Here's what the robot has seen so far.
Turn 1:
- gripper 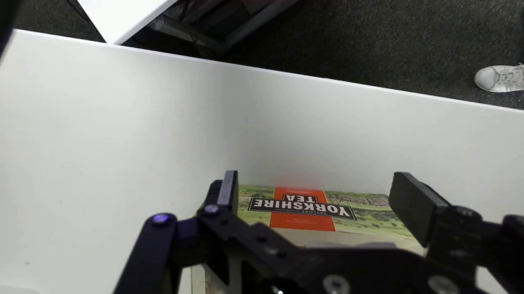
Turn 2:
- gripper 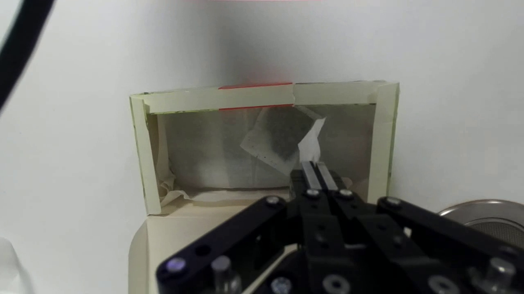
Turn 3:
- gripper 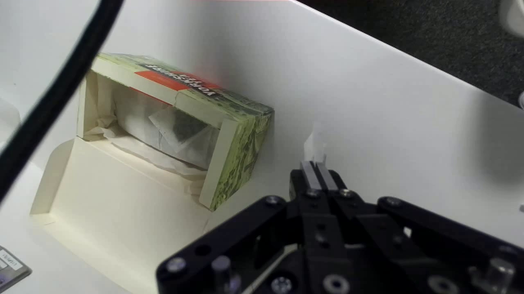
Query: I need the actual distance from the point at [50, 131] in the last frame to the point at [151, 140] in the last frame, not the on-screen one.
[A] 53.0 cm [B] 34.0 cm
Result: [B] 34.0 cm
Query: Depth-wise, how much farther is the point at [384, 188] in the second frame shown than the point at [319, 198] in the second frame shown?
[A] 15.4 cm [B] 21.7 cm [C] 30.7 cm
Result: [A] 15.4 cm
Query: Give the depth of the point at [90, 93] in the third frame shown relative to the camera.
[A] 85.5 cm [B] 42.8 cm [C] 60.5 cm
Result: [B] 42.8 cm
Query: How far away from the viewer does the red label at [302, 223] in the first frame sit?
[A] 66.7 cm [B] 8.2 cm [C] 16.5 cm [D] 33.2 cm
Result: [D] 33.2 cm
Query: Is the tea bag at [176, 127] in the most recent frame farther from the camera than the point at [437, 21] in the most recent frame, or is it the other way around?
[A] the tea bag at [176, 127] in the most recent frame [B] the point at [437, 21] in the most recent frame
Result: [B] the point at [437, 21] in the most recent frame
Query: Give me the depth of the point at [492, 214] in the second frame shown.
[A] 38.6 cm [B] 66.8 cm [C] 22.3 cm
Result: [A] 38.6 cm
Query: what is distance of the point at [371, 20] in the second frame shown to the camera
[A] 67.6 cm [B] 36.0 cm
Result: [B] 36.0 cm
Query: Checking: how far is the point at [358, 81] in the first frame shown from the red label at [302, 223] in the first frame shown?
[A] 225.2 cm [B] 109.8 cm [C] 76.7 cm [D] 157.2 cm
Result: [B] 109.8 cm
